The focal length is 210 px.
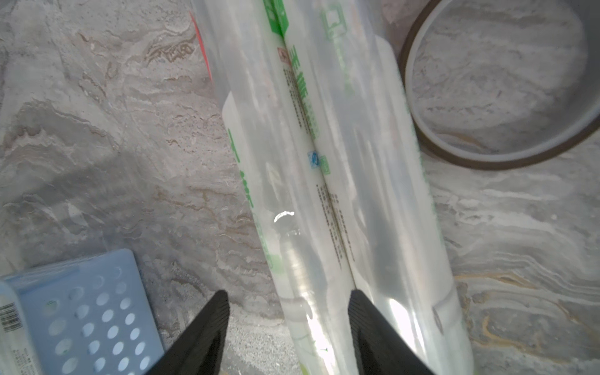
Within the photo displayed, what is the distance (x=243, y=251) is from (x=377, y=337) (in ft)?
0.419

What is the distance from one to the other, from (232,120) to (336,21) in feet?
0.217

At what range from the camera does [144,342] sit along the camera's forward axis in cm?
20.9

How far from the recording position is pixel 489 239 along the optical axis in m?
0.124

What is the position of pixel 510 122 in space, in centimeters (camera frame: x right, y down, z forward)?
(12.0, -3.1, 11.4)

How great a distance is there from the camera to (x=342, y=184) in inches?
4.15

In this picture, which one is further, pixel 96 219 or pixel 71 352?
pixel 96 219

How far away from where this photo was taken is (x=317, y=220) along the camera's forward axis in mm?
110

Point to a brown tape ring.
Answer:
(487, 160)

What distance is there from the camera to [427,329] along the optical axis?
0.096 meters

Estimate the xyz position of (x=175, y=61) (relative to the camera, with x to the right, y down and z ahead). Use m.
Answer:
(-0.094, -0.093, 0.171)

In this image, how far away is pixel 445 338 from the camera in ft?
0.310

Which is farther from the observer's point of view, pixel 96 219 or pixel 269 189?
pixel 96 219

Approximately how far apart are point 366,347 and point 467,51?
0.147 m

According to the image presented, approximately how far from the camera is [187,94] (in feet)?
0.564

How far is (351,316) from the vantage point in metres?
0.095

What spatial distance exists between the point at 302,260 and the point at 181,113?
0.491 feet

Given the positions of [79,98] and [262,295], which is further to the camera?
[79,98]
